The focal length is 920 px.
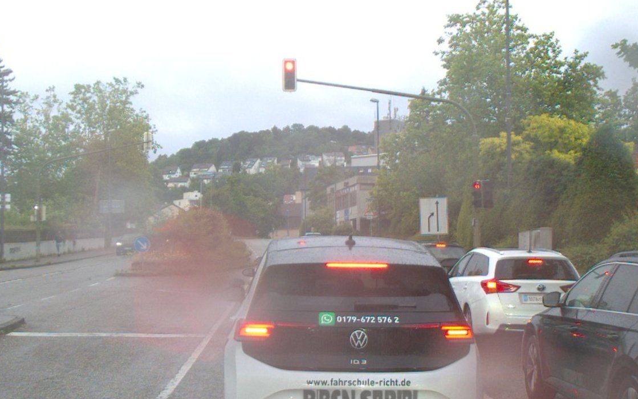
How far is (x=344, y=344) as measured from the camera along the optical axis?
5725mm

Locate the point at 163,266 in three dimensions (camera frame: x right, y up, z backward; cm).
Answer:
(-603, -246, -3562)

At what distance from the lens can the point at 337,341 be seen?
5746 millimetres

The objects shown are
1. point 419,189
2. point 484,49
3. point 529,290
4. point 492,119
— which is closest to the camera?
point 529,290

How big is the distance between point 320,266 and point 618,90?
256 feet

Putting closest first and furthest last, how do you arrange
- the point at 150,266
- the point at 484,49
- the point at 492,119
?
the point at 150,266 < the point at 492,119 < the point at 484,49

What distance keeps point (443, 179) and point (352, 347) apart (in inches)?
1597

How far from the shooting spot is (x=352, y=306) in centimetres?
576

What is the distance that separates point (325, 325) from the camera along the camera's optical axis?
5716mm

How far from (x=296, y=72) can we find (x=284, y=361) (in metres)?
24.1

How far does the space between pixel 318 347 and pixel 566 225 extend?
22.8m

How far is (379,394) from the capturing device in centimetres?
566

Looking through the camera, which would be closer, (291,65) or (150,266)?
(291,65)

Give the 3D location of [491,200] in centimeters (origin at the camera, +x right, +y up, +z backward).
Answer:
(546, -4, -2911)

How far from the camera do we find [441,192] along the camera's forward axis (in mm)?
46793

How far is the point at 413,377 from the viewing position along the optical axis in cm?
571

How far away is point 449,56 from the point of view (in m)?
59.5

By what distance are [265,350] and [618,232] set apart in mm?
17758

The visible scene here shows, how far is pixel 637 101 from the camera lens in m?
78.5

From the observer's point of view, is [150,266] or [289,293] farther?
[150,266]

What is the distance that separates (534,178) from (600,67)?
29782 mm

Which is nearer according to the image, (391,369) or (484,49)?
(391,369)

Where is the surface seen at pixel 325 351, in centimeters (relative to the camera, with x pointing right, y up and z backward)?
(4, -91, -573)
